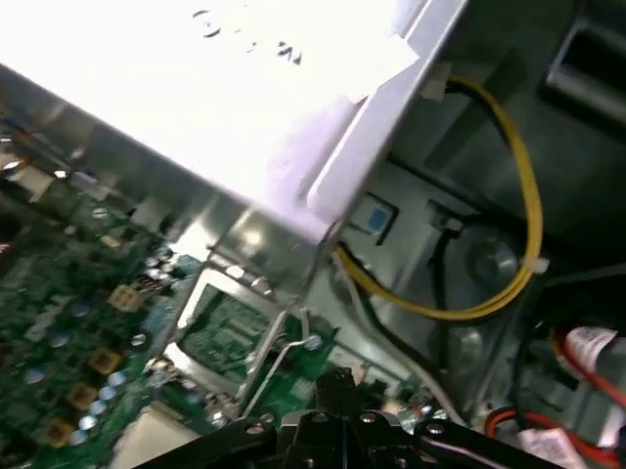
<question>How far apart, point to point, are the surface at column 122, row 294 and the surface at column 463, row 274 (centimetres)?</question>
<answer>18.1</answer>
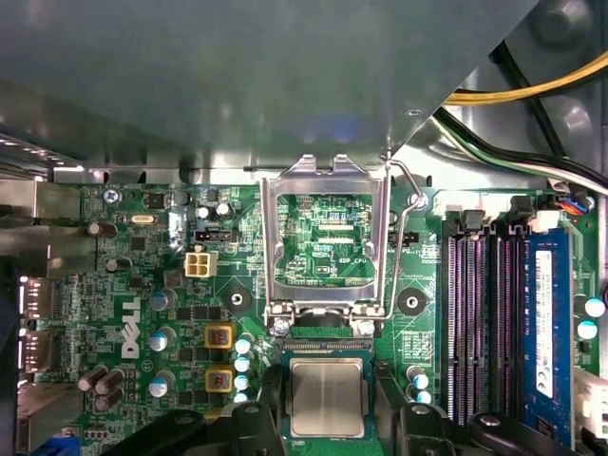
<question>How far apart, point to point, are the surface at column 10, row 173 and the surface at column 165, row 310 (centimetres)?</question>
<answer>8.3</answer>
